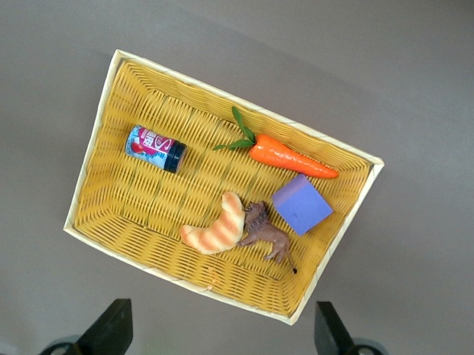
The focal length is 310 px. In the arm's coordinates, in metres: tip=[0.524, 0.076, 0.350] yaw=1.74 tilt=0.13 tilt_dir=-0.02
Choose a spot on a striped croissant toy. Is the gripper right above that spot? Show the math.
Striped croissant toy: pixel (219, 237)
Going straight down, the gripper lands at: (243, 179)
Offset right in the image: about -0.038 m
Offset up in the image: about -0.086 m
Image right, in the arm's axes = (cos(yaw), sin(yaw)) = (cos(1.74), sin(1.74)) = (-0.168, 0.986)
Image up, in the arm's axes = (-sin(yaw), cos(yaw)) = (-0.986, -0.168)
Move = offset right * image right + offset up * image up = -0.038 * (-0.168, 0.986) + (-0.086) * (-0.986, -0.168) = (0.091, -0.023) m
New position = tip + move = (0.524, 0.076) + (0.091, -0.023) = (0.615, 0.053) m
Length of the move = sqrt(0.091^2 + (-0.023)^2) = 0.094 m
Lined up (within 0.02 m)? 0.094 >= 0.02, so no
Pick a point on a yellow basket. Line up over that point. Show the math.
Yellow basket: pixel (129, 207)
Going straight down, the gripper lands at: (243, 179)
Offset right in the image: about -0.189 m
Offset up in the image: about -0.046 m
Image right, in the arm's axes = (cos(yaw), sin(yaw)) = (cos(1.74), sin(1.74)) = (-0.168, 0.986)
Image up, in the arm's axes = (-sin(yaw), cos(yaw)) = (-0.986, -0.168)
Move = offset right * image right + offset up * image up = -0.189 * (-0.168, 0.986) + (-0.046) * (-0.986, -0.168) = (0.077, -0.179) m
New position = tip + move = (0.524, 0.076) + (0.077, -0.179) = (0.601, -0.103) m
Length of the move = sqrt(0.077^2 + (-0.179)^2) = 0.195 m
Lined up to begin with (within 0.02 m)? 0.195 >= 0.02, so no
